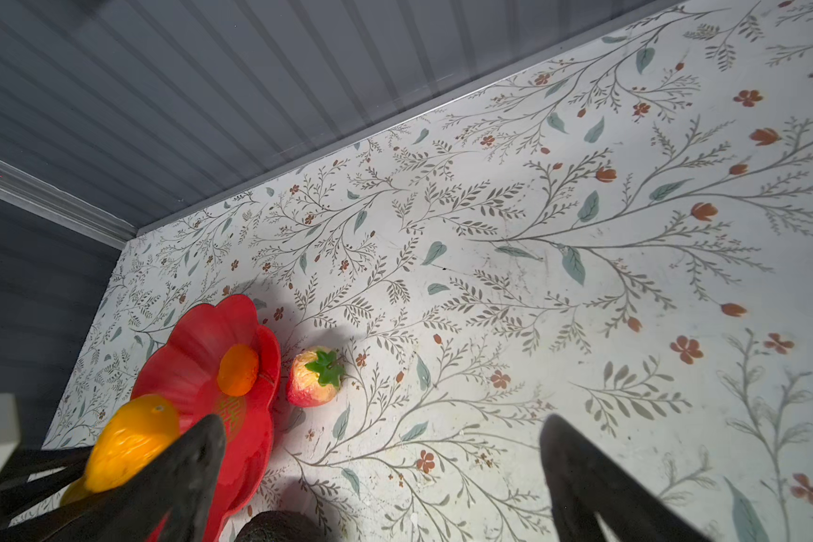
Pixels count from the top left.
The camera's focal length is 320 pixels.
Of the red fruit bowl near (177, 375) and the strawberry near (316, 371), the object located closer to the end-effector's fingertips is the strawberry.
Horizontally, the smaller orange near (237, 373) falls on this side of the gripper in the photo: left
